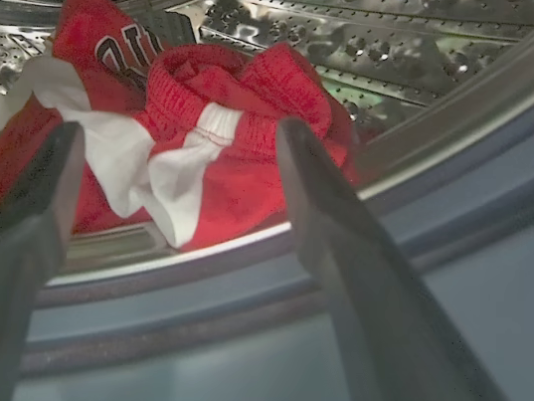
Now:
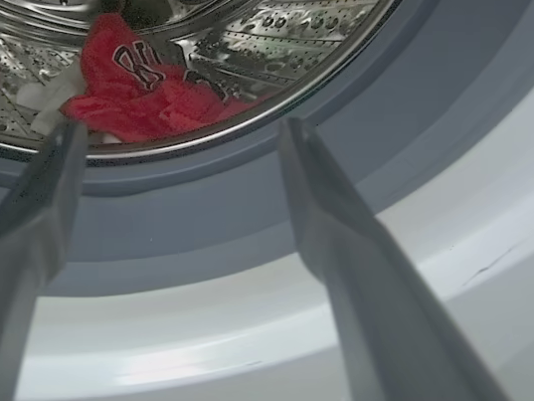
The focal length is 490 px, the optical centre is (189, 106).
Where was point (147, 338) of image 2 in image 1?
out of view
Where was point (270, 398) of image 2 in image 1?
out of view
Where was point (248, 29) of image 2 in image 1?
out of view
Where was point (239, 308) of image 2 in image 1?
out of view
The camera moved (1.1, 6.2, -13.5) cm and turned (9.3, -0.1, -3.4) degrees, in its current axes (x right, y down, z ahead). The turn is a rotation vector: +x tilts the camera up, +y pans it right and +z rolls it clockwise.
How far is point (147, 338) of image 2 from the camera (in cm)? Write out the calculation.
Match in image 1: out of view, so can't triangulate
Depth by eye ≈ 29.1 cm
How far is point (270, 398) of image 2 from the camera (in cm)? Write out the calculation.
Match in image 1: out of view, so can't triangulate
Depth by eye ≈ 33.9 cm
